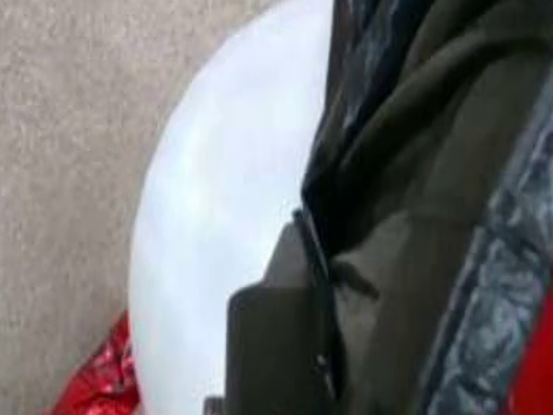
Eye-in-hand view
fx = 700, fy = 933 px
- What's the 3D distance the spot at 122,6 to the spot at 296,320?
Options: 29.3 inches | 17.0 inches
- 17.0 inches
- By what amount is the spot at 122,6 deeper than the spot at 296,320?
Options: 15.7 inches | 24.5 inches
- 15.7 inches
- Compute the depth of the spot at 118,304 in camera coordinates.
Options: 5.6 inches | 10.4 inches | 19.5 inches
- 19.5 inches
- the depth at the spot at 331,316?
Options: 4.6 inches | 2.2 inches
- 4.6 inches
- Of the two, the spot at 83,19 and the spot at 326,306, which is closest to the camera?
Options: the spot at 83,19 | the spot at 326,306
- the spot at 326,306
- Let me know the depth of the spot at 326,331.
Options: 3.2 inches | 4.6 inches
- 4.6 inches
